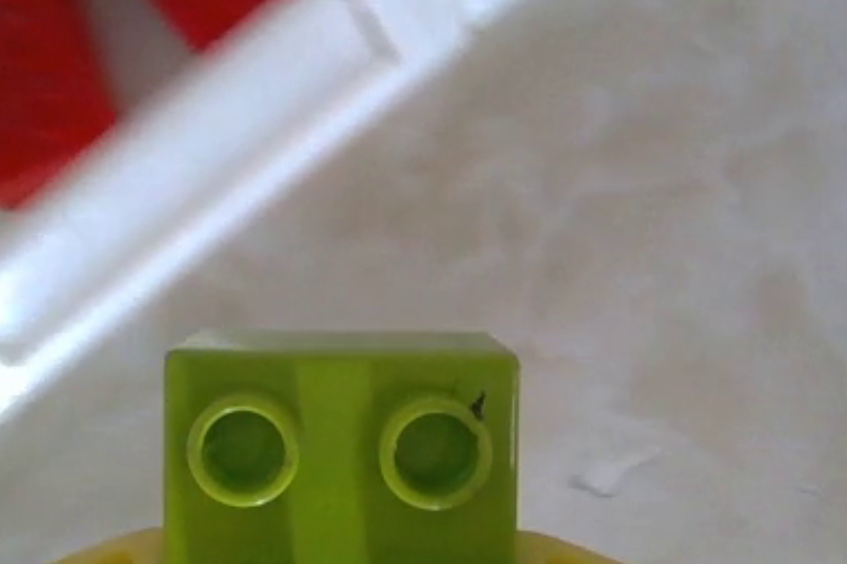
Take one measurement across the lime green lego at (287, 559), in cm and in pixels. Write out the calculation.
Actual span ≈ 3.1 cm
Edges: (165, 559), (513, 559)
Apparent span = 513 - 165 = 348 px
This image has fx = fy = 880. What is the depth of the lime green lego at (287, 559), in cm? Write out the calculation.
Depth = focal length · actual span / apparent span = 880 · 3.1 / 348 = 7.8 cm
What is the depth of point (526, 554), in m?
0.084
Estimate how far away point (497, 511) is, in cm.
7.7
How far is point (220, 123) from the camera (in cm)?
15.2
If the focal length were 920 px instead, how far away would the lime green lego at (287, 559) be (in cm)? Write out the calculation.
Depth = focal length · actual span / apparent span = 920 · 3.1 / 348 = 8.2 cm
